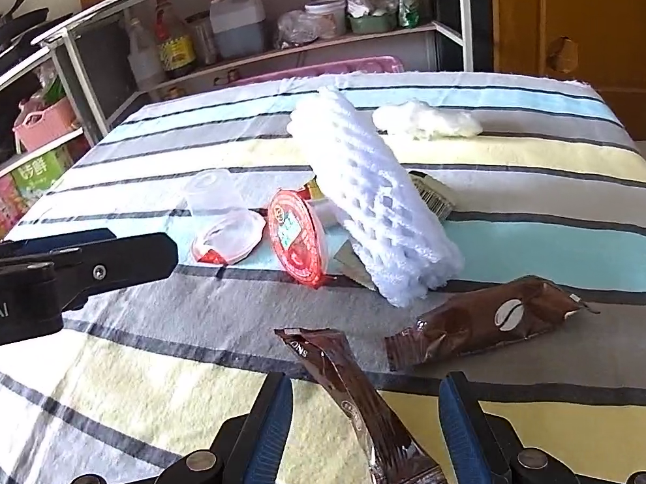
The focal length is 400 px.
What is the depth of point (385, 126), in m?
0.276
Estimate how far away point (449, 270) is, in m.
0.158
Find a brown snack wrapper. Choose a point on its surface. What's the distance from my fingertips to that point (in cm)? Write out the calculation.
Where the fingertips would meet: at (366, 395), depth ≈ 12.9 cm
Brown snack wrapper: at (479, 320), depth ≈ 14.7 cm
Ahead = object depth − fingertip depth = 14.7 − 12.9 = 1.8 cm
Right of the fingertips ≈ 4.3 cm
Down from the fingertips ≈ -2.3 cm
Distance = √(ahead² + right² + down²) = √(1.8² + 4.3² + (-2.3)²) = 5.2 cm
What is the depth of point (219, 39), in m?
1.011
